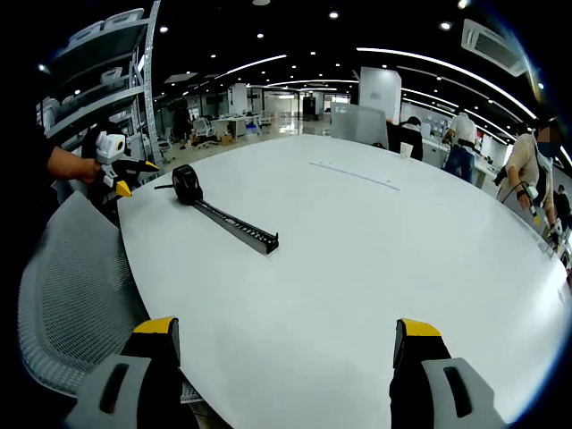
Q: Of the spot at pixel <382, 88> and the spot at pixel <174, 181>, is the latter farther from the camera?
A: No
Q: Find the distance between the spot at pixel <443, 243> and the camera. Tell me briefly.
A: It's about 0.256 m away.
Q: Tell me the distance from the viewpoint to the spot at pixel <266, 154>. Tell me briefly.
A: I'd estimate 0.650 m.
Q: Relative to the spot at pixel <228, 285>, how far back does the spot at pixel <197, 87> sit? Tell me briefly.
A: The spot at pixel <197, 87> sits 3.874 m further back.
